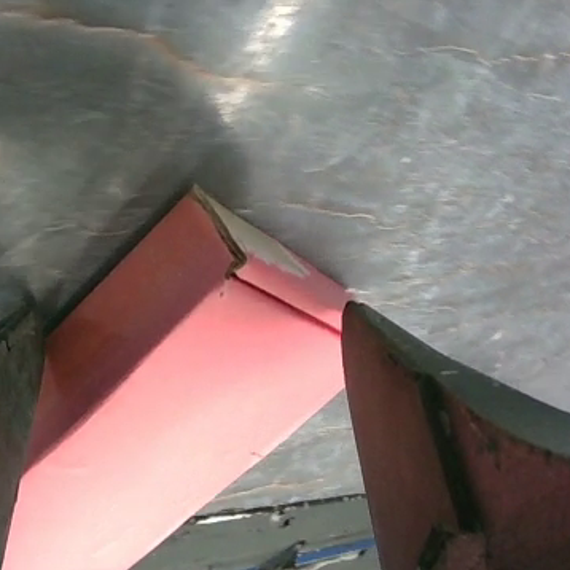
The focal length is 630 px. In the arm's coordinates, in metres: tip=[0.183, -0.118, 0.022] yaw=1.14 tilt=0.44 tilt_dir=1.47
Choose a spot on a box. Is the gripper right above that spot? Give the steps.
Box: at (198, 357)
Where the gripper would land: (189, 321)
Error right in the picture: about -0.002 m
Error up in the picture: about -0.002 m
Picture right, in the arm's axes = (cos(yaw), sin(yaw)) = (cos(1.14), sin(1.14)) = (0.418, 0.909)
Picture up, in the arm's axes = (-sin(yaw), cos(yaw)) = (-0.909, 0.418)
Move = error right * picture right + error up * picture up = -0.002 * (0.418, 0.909) + (-0.002) * (-0.909, 0.418) = (0.001, -0.003) m
Target = tip + move = (0.183, -0.118) + (0.001, -0.003) = (0.184, -0.121) m
Distance to move = sqrt(0.001^2 + (-0.003)^2) = 0.003 m
Lined up (within 0.02 m)? 0.003 < 0.02, so yes
